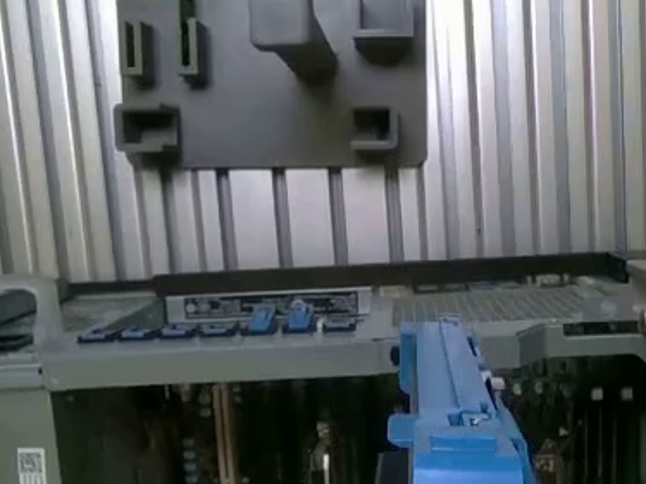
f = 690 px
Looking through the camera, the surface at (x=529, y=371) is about 0.46 meters away.
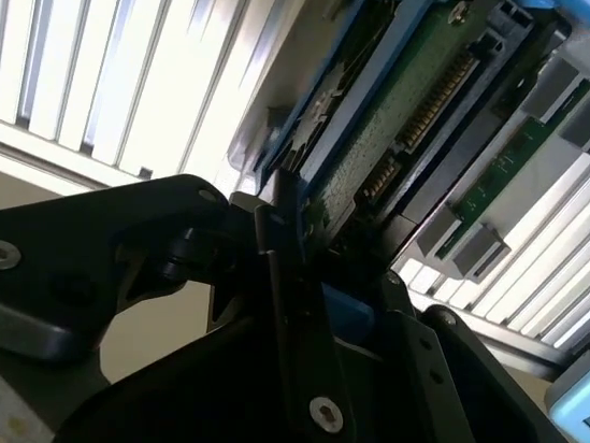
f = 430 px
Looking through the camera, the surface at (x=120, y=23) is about 0.24 meters away.
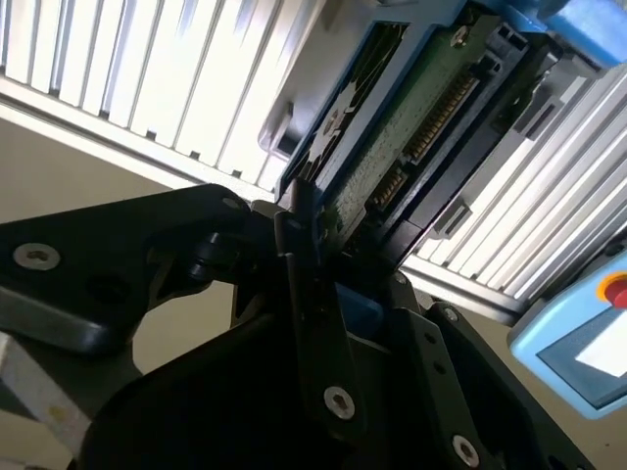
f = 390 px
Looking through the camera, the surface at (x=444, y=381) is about 0.08 meters away.
